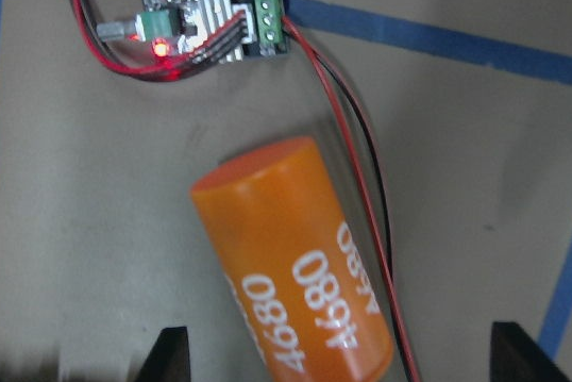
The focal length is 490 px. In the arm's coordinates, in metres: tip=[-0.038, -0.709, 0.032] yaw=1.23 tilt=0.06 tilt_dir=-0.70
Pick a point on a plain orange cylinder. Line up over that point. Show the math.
Plain orange cylinder: at (269, 210)
Where the gripper would land: (335, 335)
Offset right in the image: about -0.020 m
Offset up in the image: about 0.045 m
Image right, in the arm's axes = (cos(yaw), sin(yaw)) = (cos(1.23), sin(1.23)) = (0.334, 0.942)
Image up, in the arm's axes = (-sin(yaw), cos(yaw)) = (-0.942, 0.334)
Move = offset right * image right + offset up * image up = -0.020 * (0.334, 0.942) + 0.045 * (-0.942, 0.334) = (-0.049, -0.004) m
Goal = tip + move = (-0.038, -0.709) + (-0.049, -0.004) = (-0.087, -0.713) m
Distance to move = sqrt((-0.049)^2 + (-0.004)^2) = 0.049 m
Already lined up (within 0.02 m)? 0.049 >= 0.02, so no
